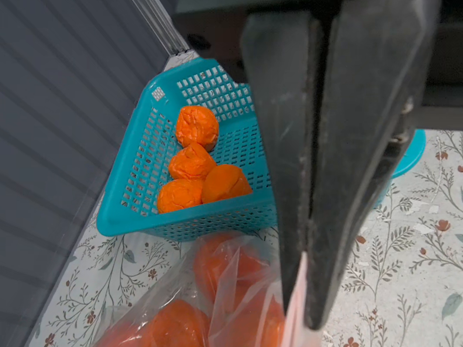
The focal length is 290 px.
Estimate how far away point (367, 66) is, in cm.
6.9
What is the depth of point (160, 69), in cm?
75.2
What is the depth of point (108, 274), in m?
0.444
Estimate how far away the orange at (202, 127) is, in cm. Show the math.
Actual size ≈ 6.6 cm
Edge pixels: (176, 124), (218, 130)
Size in pixels = √((218 − 176)² + (130 − 124)²) = 42 px
Depth = focal length × actual size ÷ size in pixels = 290 × 6.6 ÷ 42 = 45.6 cm
